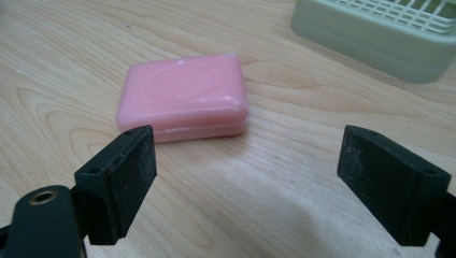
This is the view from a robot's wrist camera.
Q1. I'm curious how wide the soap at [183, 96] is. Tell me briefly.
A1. The real width of the soap at [183, 96] is roughly 0.074 metres.

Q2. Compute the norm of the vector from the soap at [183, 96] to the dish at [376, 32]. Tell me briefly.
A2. Going straight from the soap at [183, 96] to the dish at [376, 32] covers 0.141 metres.

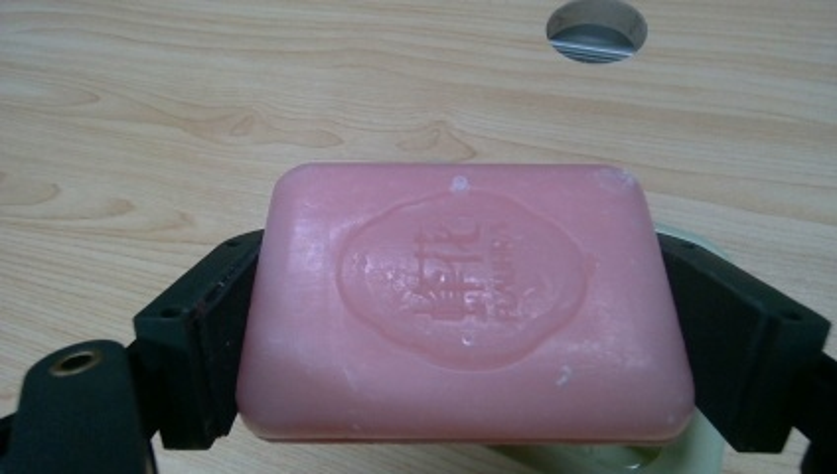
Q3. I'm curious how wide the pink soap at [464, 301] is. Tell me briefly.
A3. The real width of the pink soap at [464, 301] is roughly 0.050 metres.

